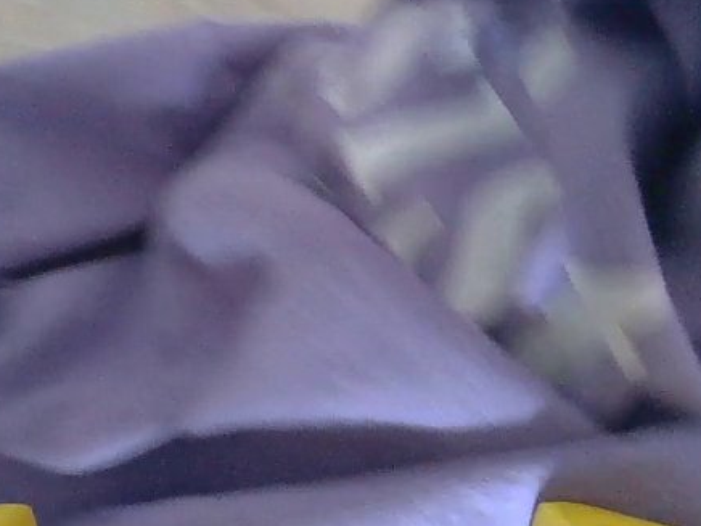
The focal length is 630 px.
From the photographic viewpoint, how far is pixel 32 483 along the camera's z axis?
6.23 inches

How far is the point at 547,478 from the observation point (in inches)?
3.82

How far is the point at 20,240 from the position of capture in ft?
0.613

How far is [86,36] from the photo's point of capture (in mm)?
260

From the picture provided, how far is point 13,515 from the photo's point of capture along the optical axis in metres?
0.080

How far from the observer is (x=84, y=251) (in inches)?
7.66

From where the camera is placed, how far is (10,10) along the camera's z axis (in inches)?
9.38

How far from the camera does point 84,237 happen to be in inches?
7.67
